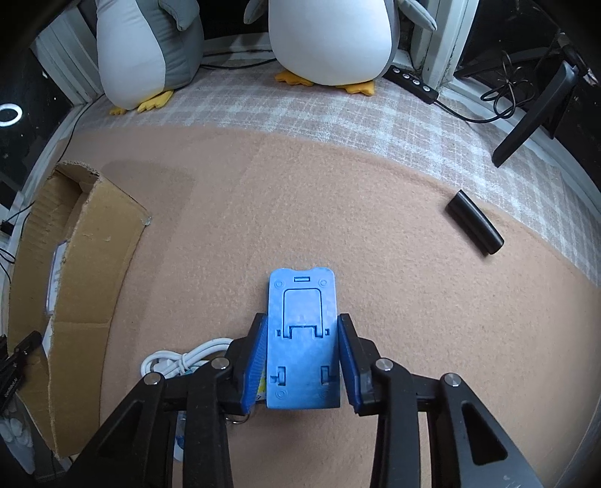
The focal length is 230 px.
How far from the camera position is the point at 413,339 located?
0.409 ft

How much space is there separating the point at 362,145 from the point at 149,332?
218 mm

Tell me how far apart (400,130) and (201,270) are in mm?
198

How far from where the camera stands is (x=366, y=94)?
0.601 feet

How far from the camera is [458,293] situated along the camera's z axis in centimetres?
12.9

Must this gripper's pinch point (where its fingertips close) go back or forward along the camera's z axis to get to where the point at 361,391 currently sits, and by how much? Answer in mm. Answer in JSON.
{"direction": "back", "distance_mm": 62}

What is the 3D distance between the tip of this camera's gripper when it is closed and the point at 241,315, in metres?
0.04

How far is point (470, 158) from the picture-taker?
0.16 m

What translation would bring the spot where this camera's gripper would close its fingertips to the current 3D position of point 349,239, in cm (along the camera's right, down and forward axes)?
(2.9, -5.0, 1.5)

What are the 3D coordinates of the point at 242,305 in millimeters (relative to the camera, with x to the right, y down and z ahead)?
(-36, 27, 138)

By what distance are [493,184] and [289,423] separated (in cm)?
25.2

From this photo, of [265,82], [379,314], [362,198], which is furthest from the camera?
[265,82]

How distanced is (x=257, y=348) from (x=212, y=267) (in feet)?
0.25

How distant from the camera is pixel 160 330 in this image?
0.450 feet

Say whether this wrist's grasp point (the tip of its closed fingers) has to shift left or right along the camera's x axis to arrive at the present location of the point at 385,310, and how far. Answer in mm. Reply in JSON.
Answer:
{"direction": "right", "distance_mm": 50}

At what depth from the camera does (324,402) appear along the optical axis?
0.10 m

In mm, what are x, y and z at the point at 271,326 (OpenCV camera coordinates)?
(-15, 34, 115)

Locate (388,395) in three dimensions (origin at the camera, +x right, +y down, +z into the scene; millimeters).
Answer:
(28, 43, 61)

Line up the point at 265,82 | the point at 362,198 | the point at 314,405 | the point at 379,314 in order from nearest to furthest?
1. the point at 314,405
2. the point at 379,314
3. the point at 362,198
4. the point at 265,82

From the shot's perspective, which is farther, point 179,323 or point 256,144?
point 256,144

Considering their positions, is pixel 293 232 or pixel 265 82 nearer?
pixel 293 232

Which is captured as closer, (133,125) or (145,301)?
(145,301)

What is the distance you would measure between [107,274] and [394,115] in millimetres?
278

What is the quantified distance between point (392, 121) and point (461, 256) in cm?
13.2

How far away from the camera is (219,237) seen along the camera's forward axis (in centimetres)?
15.1

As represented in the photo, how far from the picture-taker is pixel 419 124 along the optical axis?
0.17m

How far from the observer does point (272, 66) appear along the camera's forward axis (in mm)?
212
